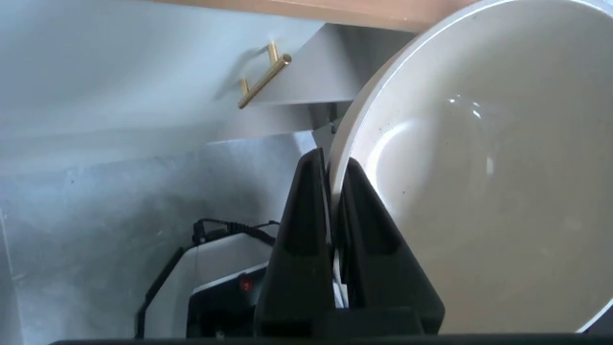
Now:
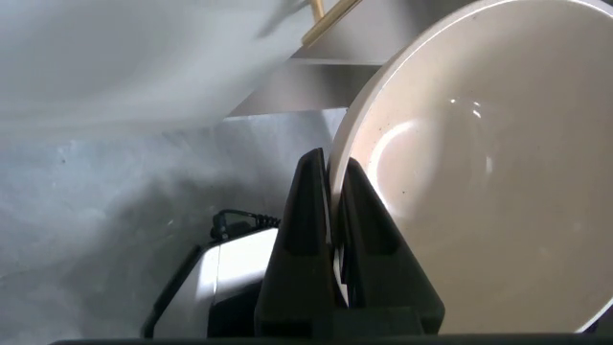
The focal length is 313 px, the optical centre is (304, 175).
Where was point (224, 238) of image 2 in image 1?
[202, 241]
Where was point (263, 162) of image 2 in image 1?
[241, 179]
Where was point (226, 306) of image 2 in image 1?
[203, 297]
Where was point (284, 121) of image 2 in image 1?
[259, 143]
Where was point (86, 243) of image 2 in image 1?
[90, 249]
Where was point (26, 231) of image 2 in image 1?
[42, 239]
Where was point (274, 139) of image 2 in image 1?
[250, 159]
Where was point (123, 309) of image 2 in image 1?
[120, 303]
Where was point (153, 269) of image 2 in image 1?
[146, 270]
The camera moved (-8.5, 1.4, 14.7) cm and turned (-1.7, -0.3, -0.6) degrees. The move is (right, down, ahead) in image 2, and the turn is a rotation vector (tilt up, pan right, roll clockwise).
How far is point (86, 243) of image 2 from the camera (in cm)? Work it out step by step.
Match in image 1: (90, 249)
Lens distortion: small
Corrected for the turn = (90, 249) rotated by (1.7, 0.3, 0.6) degrees = (93, 237)
Disparity in x = 93 - 86 = 7 px, too small to triangulate
Estimated depth ~ 63.8 cm
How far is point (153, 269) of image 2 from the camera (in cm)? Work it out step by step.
Match in image 1: (146, 270)
Lens distortion: small
Corrected for the turn = (146, 270) rotated by (1.7, 0.3, 0.6) degrees = (148, 258)
Disparity in y = 258 - 269 = -11 px
Pixels from centre = 258 - 175 = 83 px
Depth = (focal length * move down - pixels from centre * move ahead) / disparity = (313 * 1.4 - 83 * 14.7) / (-11) = (438.2 - 1220.1) / (-11) = -781.9 / (-11) = 71.1 cm
